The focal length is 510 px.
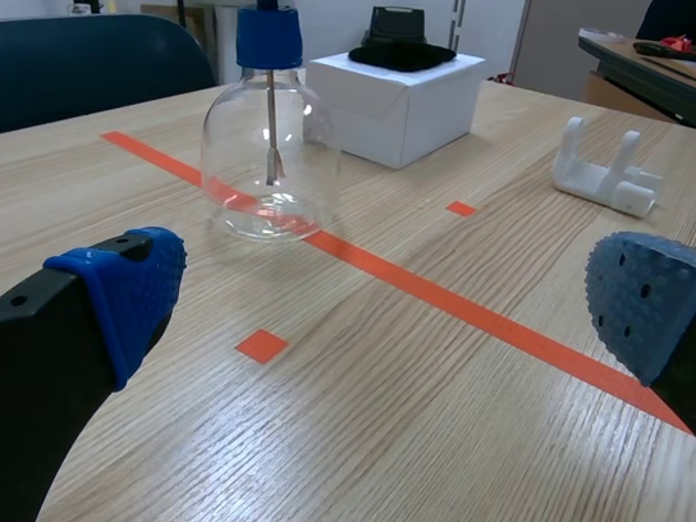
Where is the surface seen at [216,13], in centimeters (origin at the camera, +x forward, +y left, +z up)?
(226.6, 60.0, 113.5)

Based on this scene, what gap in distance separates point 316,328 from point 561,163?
295 millimetres

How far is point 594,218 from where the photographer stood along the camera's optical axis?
1.354 ft

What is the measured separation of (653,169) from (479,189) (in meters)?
0.218

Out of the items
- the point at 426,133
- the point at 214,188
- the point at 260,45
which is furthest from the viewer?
the point at 426,133

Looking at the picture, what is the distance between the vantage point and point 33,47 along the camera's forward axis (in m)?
0.564

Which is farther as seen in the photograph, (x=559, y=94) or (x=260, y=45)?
(x=559, y=94)

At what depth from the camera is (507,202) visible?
0.423 m

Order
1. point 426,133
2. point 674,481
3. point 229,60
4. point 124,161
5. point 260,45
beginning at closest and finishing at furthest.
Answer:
point 674,481, point 260,45, point 124,161, point 426,133, point 229,60

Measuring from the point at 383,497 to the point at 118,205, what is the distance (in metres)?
0.285

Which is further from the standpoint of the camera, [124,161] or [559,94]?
[559,94]

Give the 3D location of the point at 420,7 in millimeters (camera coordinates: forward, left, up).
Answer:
(2542, -367, 1293)

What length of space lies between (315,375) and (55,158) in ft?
1.104

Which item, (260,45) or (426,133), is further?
(426,133)

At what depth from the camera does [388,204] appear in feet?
1.326

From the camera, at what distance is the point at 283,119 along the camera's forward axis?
0.305 m

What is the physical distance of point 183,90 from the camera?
2.258ft

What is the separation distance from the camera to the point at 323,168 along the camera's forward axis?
32.8cm

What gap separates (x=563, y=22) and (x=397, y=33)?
103.9 cm

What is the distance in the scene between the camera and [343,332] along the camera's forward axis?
0.273 m

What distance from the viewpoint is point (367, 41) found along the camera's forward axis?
2.371 m

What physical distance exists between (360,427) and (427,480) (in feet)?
0.118

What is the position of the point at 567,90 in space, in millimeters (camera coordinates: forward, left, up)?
(2837, -1235, 965)
